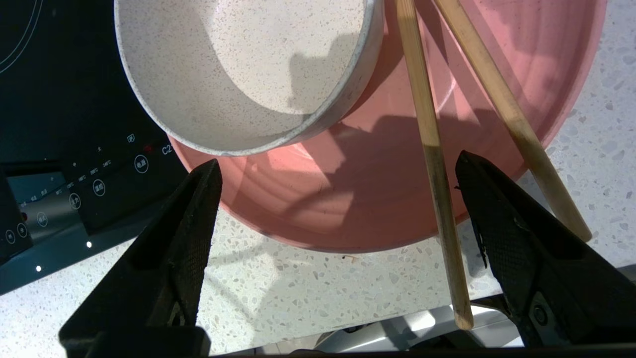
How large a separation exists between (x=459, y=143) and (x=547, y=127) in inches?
1.46

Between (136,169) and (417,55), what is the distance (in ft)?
0.652

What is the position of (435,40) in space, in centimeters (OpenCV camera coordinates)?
(5.6, -6.8, 15.1)

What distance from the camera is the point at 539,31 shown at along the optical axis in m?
0.124

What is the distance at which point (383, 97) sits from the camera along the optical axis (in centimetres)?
16.3

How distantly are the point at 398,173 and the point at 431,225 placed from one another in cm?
3.6

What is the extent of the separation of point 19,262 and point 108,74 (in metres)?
0.204

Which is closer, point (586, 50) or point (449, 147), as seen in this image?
point (586, 50)

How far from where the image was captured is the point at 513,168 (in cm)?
12.7

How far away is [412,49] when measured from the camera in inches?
4.70

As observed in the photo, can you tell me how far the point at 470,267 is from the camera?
157mm

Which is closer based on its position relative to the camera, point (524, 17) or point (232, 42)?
point (524, 17)

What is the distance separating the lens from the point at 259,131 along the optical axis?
174mm

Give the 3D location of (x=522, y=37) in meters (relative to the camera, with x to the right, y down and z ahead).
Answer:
(0.085, -0.060, 0.130)

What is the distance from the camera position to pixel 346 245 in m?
0.153

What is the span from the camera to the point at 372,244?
14.8 centimetres
